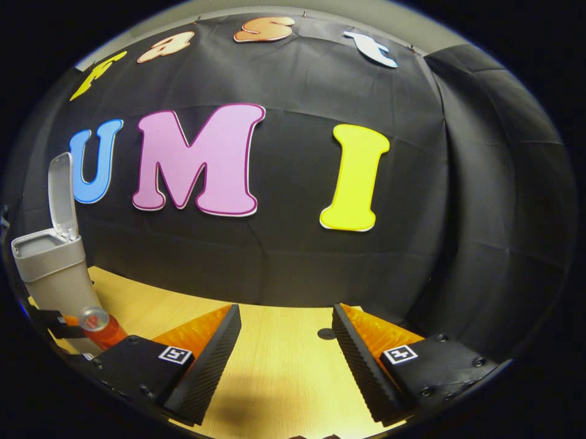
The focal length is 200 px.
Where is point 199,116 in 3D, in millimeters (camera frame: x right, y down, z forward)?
(-216, -279, 364)

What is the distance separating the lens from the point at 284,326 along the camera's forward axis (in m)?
0.426

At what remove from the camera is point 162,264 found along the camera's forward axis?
461mm

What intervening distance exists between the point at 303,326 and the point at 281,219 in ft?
1.040

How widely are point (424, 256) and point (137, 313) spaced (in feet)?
2.870

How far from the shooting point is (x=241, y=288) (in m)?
0.504

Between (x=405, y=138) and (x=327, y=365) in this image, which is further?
(x=405, y=138)

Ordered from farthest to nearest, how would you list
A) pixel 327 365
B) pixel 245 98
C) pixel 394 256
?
pixel 394 256
pixel 245 98
pixel 327 365

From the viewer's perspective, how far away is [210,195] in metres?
0.415

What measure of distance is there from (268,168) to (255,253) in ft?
0.772

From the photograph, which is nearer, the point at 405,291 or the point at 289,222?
the point at 289,222

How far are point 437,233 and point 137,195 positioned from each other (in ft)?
2.979

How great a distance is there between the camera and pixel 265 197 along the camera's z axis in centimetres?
43.1

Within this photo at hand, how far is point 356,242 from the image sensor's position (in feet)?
1.605

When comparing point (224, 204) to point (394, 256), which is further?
point (394, 256)

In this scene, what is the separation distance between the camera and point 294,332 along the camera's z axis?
404 mm

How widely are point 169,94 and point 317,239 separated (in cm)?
59.3

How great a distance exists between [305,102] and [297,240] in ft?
1.260

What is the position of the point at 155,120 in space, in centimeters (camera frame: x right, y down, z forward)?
(-34.4, -29.4, 34.7)

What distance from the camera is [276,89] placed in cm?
37.3

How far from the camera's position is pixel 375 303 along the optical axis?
564 millimetres

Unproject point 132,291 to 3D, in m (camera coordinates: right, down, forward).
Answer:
(-0.496, 0.254, 0.413)

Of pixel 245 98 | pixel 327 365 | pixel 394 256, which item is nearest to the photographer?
pixel 327 365
